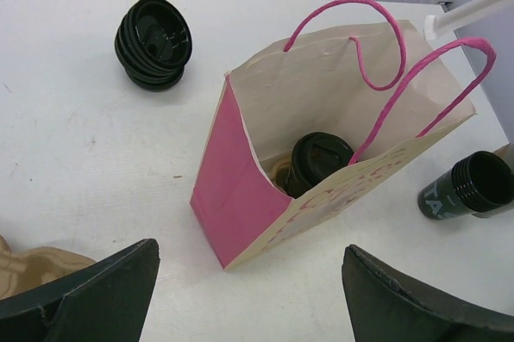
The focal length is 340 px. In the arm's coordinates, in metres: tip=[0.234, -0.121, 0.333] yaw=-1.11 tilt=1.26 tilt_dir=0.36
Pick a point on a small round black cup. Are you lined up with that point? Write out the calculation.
Small round black cup: at (320, 154)
Going straight down, the gripper lands at: (184, 307)
Error right in the picture: about 0.138 m
Error up in the picture: about 0.178 m
Picture right, in the arm's axes = (cos(yaw), sin(yaw)) = (cos(-1.11), sin(-1.11)) = (0.445, -0.896)
Picture up, in the arm's axes = (-sin(yaw), cos(yaw)) = (0.896, 0.445)
Move = error right * picture right + error up * picture up = 0.138 * (0.445, -0.896) + 0.178 * (0.896, 0.445) = (0.221, -0.044) m
Goal = tip + move = (0.234, -0.121) + (0.221, -0.044) = (0.455, -0.165) m
Length of the move = sqrt(0.221^2 + (-0.044)^2) = 0.225 m
Lined up (within 0.02 m)? 0.225 >= 0.02, so no
